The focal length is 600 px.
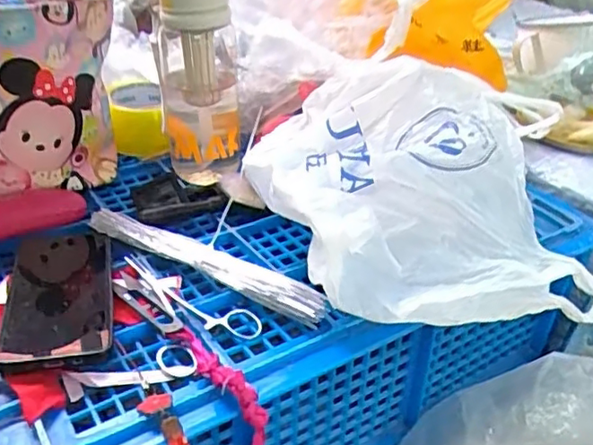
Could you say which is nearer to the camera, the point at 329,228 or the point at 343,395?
the point at 329,228

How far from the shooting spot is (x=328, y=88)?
57.2 cm

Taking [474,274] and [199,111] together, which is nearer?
[474,274]

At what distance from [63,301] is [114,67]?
30.4 centimetres

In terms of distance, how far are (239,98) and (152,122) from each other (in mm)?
113

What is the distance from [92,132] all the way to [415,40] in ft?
1.33

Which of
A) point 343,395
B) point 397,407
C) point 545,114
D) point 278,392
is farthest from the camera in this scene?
point 545,114

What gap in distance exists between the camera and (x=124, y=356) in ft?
1.45

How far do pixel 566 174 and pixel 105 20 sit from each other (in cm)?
52.3

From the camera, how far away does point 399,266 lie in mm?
496

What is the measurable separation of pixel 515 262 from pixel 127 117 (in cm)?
46.1

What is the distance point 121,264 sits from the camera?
527 millimetres

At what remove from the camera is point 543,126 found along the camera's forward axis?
62.6 centimetres

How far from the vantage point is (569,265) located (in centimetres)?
49.5

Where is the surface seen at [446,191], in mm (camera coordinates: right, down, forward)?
(120, -25, 490)

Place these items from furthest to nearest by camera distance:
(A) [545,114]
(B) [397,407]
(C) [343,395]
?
1. (A) [545,114]
2. (B) [397,407]
3. (C) [343,395]

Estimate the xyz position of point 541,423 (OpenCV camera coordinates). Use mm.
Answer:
(198, 163, 499)

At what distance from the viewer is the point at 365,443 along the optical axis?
55.8 cm

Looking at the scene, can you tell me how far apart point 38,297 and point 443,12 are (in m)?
0.56

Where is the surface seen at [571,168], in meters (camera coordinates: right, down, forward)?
(0.314, -0.062, 0.703)

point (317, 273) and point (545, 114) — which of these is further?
point (545, 114)

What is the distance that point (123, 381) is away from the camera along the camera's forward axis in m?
0.42

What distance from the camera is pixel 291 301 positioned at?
472 mm
